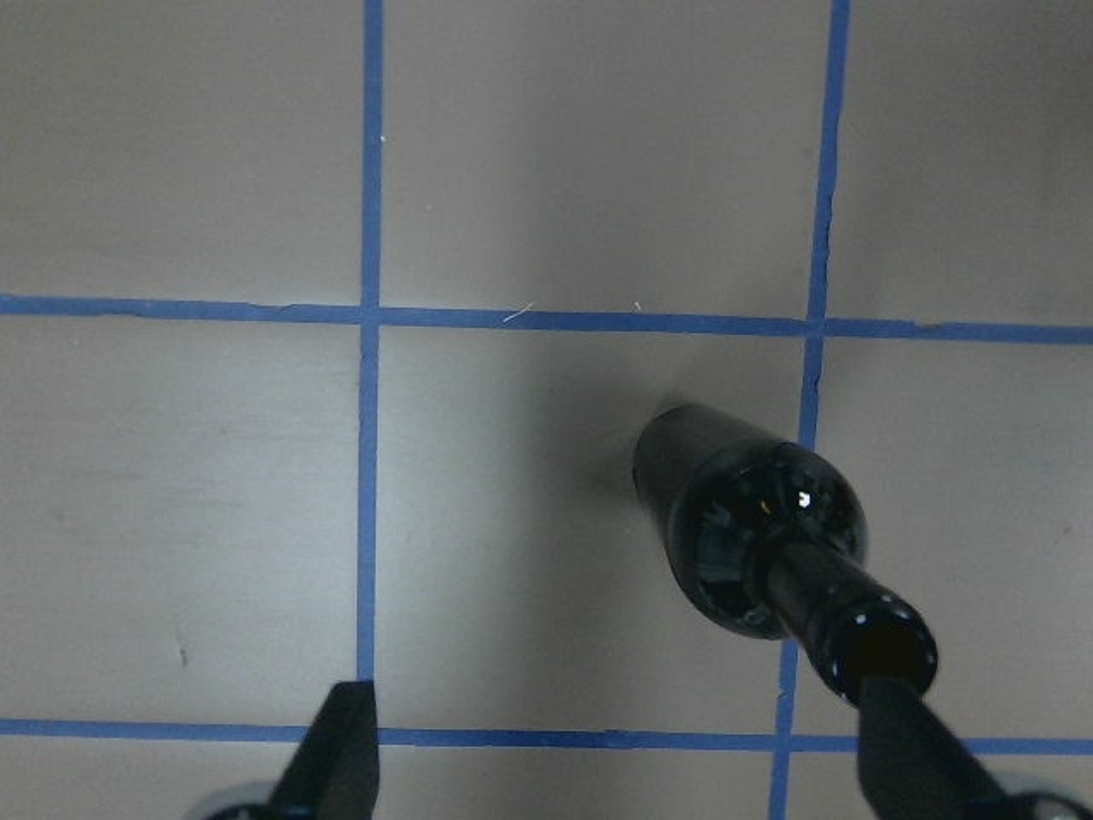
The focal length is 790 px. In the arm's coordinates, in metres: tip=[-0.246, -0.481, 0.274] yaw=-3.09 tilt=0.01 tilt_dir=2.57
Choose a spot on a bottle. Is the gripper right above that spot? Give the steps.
Bottle: at (760, 521)
Where the gripper would land: (569, 460)
Gap right in the image ≈ 0.059 m
Gap up in the image ≈ 0.009 m, ignoring height (the point only appears below the landing spot because of the viewpoint)
Image right, in the arm's axes = (cos(yaw), sin(yaw)) = (cos(-3.09), sin(-3.09)) = (-0.999, -0.052)
Image up, in the arm's axes = (-sin(yaw), cos(yaw)) = (0.052, -0.999)
Move = gap right × image right + gap up × image up = 0.059 × (-0.999, -0.052) + 0.009 × (0.052, -0.999) = (-0.058, -0.012) m
New position = tip + move = (-0.246, -0.481) + (-0.058, -0.012) = (-0.304, -0.493) m
Distance to move = √((-0.058)² + (-0.012)²) = 0.059 m
Lined up (within 0.02 m)? 0.059 ≥ 0.02, so no
